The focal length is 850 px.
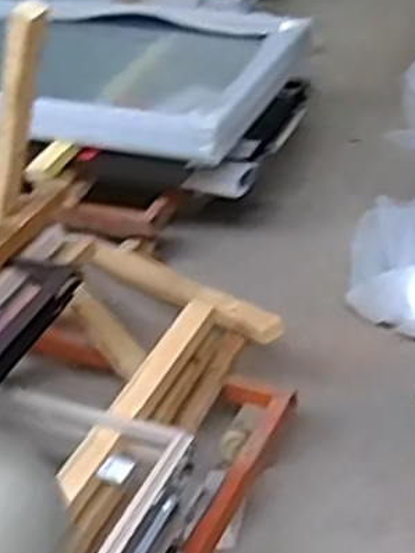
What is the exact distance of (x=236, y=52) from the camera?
2605mm

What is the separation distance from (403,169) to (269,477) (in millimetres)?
1310

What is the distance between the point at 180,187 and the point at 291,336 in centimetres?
53.2

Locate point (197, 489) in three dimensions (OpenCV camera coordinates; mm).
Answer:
(-19, 401, 1602)

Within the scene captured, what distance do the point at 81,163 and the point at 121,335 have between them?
0.69 m

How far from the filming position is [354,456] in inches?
72.66

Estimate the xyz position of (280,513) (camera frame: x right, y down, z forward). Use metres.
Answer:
(0.155, 0.501, 1.784)

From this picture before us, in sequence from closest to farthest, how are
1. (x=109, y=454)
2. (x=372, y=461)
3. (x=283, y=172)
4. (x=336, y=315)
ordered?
(x=109, y=454) < (x=372, y=461) < (x=336, y=315) < (x=283, y=172)

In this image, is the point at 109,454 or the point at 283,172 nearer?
the point at 109,454

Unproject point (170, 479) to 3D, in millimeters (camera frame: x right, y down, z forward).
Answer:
(-60, 333, 1401)

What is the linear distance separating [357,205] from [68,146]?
969 mm

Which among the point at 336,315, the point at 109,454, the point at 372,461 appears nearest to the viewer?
the point at 109,454

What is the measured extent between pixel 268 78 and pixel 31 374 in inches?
44.03

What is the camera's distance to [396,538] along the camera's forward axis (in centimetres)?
170.4

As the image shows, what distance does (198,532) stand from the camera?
5.519 feet

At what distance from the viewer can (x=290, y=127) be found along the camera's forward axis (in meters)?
2.77

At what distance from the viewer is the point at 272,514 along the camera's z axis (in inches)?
70.45

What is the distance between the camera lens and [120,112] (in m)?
2.20

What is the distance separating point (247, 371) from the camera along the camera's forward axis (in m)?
2.29

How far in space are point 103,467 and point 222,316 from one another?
572 mm

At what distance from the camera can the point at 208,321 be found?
179.7 cm

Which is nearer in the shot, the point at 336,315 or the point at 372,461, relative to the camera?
the point at 372,461

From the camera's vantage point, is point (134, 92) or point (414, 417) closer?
point (414, 417)
